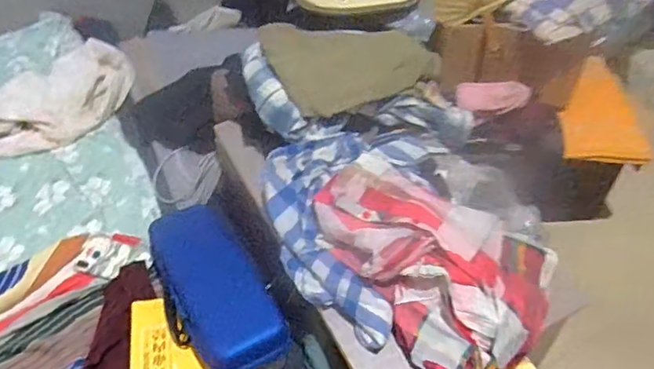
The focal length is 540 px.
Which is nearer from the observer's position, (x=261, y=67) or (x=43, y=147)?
(x=261, y=67)

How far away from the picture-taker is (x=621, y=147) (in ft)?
4.757

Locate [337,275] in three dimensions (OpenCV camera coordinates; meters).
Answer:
(0.016, 0.135, 0.793)

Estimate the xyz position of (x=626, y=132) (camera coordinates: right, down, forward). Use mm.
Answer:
(841, -146, 1503)

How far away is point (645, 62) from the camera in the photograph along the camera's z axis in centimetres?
212.2

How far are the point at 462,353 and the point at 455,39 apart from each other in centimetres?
83.9

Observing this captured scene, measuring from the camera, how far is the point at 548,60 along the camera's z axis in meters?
1.370

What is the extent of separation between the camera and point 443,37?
1314 millimetres

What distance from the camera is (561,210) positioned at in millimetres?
1597

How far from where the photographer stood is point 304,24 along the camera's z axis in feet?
4.077

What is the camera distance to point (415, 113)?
1010 mm

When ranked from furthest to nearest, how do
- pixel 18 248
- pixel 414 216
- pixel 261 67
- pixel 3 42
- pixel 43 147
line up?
pixel 3 42 > pixel 43 147 > pixel 18 248 > pixel 261 67 > pixel 414 216

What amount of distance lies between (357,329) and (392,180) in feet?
0.798

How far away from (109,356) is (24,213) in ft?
1.531

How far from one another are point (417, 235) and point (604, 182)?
42.83 inches

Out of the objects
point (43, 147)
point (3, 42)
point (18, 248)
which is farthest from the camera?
point (3, 42)

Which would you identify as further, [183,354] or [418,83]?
[418,83]

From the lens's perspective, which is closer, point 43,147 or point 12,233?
point 12,233

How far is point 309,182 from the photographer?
92.4 cm

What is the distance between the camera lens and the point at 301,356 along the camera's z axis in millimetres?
894

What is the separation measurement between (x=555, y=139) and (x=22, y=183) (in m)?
1.220

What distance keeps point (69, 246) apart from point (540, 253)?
90.6 centimetres

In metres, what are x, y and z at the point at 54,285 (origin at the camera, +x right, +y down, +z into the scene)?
(-0.538, 0.199, 1.059)
